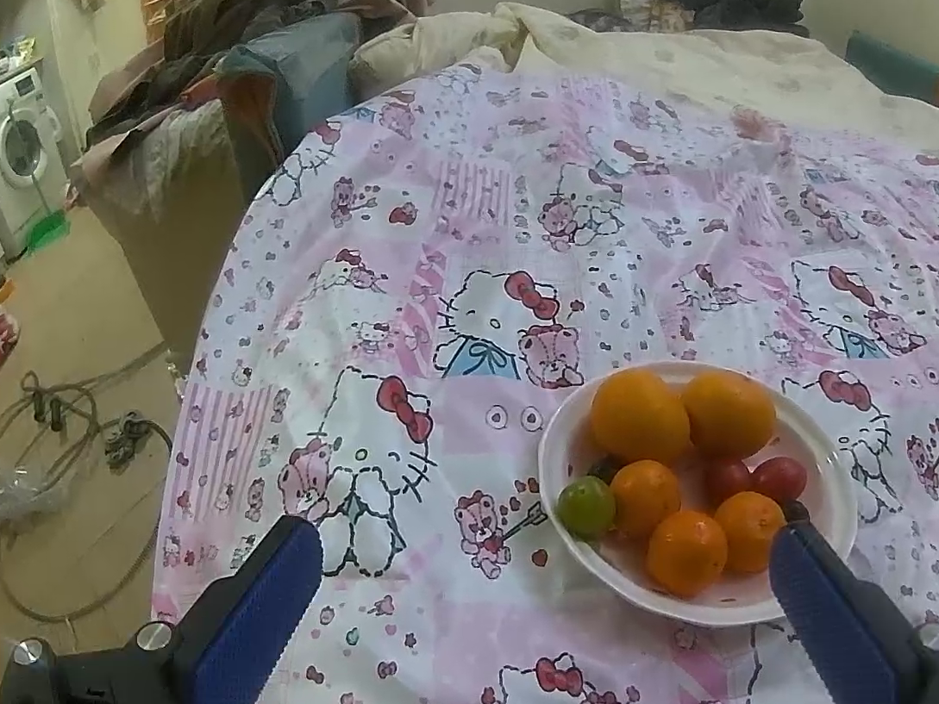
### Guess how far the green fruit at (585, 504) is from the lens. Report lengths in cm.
26.3

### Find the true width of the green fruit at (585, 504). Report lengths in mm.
32

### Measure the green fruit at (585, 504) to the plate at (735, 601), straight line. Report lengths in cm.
9.6

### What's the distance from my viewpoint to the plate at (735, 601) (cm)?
24.6

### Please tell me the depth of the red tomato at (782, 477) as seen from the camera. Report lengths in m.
0.297

